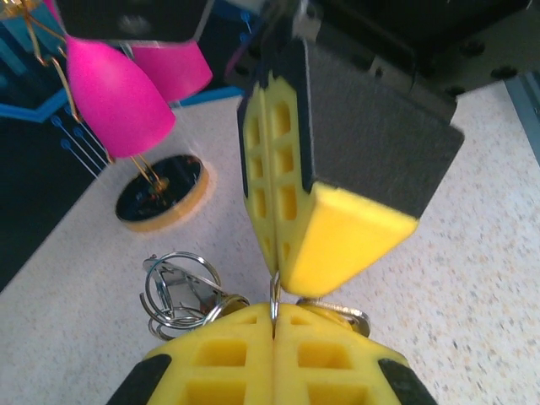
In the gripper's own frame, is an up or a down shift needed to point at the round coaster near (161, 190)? down
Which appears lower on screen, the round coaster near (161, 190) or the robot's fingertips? the robot's fingertips
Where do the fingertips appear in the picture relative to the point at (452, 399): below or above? above
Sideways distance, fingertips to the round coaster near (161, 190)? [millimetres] 176 to the left
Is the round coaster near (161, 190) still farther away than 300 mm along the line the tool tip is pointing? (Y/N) Y
